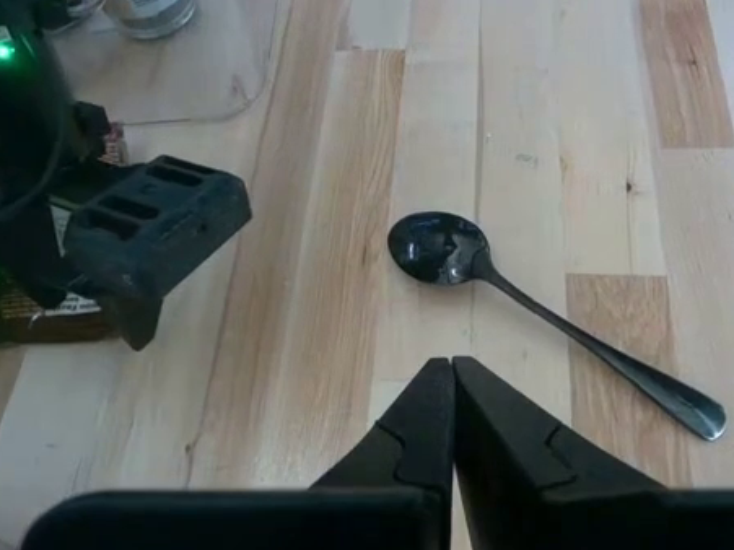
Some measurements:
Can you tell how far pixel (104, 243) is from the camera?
It's about 16.8 cm away.
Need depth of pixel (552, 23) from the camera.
It's 31.0 cm away.
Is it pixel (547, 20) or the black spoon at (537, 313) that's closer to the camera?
Should be the black spoon at (537, 313).
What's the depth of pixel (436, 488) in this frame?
Depth: 5.7 cm.
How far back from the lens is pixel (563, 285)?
Around 24.1 cm.
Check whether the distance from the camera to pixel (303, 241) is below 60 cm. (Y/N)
Y
